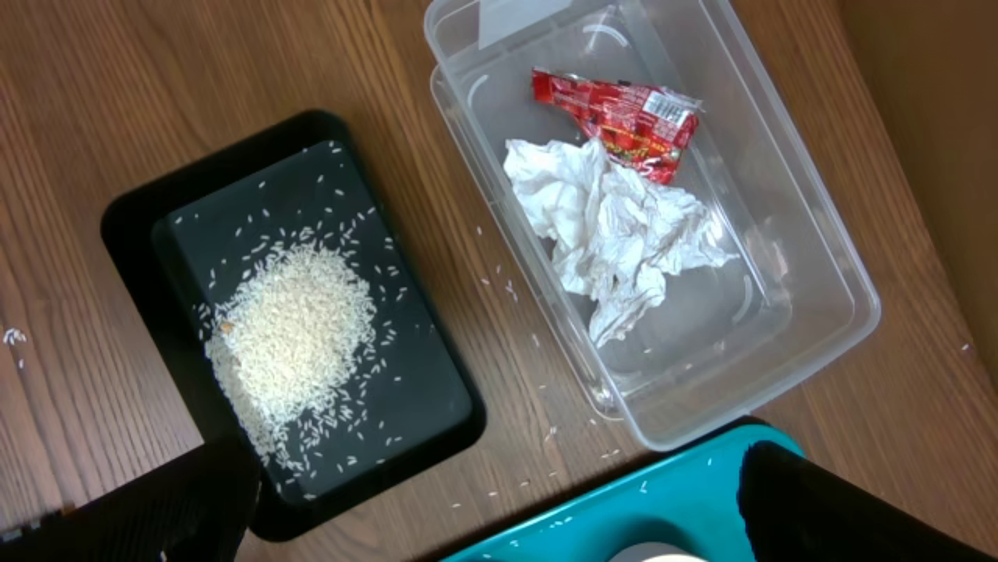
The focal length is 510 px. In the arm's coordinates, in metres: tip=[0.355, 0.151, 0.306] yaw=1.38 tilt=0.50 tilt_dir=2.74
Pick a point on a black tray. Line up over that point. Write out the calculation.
Black tray: at (428, 408)
Where the gripper would land: (453, 338)
Gap right in the image ≈ -0.019 m
Gap up in the image ≈ -0.056 m
Image right, in the arm's axes = (cos(yaw), sin(yaw)) = (cos(1.38), sin(1.38)) = (0.190, 0.982)
Image up, in the arm's axes = (-sin(yaw), cos(yaw)) = (-0.982, 0.190)
Move = gap right × image right + gap up × image up = -0.019 × (0.190, 0.982) + (-0.056) × (-0.982, 0.190) = (0.051, -0.029) m
New position = tip + move = (0.355, 0.151) + (0.051, -0.029) = (0.406, 0.122) m
Distance to move = √(0.051² + (-0.029)²) = 0.059 m
Lined up before moving (within 0.02 m)? 0.059 ≥ 0.02, so no
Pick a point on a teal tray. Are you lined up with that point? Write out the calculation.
Teal tray: at (671, 505)
Where the gripper would land: (453, 338)
Gap right in the image ≈ 0.181 m
Gap up in the image ≈ -0.136 m
Image right, in the arm's axes = (cos(yaw), sin(yaw)) = (cos(1.38), sin(1.38)) = (0.190, 0.982)
Image up, in the arm's axes = (-sin(yaw), cos(yaw)) = (-0.982, 0.190)
Move = gap right × image right + gap up × image up = 0.181 × (0.190, 0.982) + (-0.136) × (-0.982, 0.190) = (0.168, 0.152) m
New position = tip + move = (0.355, 0.151) + (0.168, 0.152) = (0.523, 0.303) m
Distance to move = √(0.168² + 0.152²) = 0.227 m
Lined up (within 0.02 m)? 0.227 ≥ 0.02, so no
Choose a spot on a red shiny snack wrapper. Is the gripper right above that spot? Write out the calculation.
Red shiny snack wrapper: at (643, 119)
Where the gripper would land: (453, 338)
Gap right in the image ≈ 0.140 m
Gap up in the image ≈ 0.171 m
Image right, in the arm's axes = (cos(yaw), sin(yaw)) = (cos(1.38), sin(1.38)) = (0.190, 0.982)
Image up, in the arm's axes = (-sin(yaw), cos(yaw)) = (-0.982, 0.190)
Move = gap right × image right + gap up × image up = 0.140 × (0.190, 0.982) + 0.171 × (-0.982, 0.190) = (-0.141, 0.170) m
New position = tip + move = (0.355, 0.151) + (-0.141, 0.170) = (0.214, 0.321) m
Distance to move = √((-0.141)² + 0.170²) = 0.221 m
Lined up (within 0.02 m)? 0.221 ≥ 0.02, so no
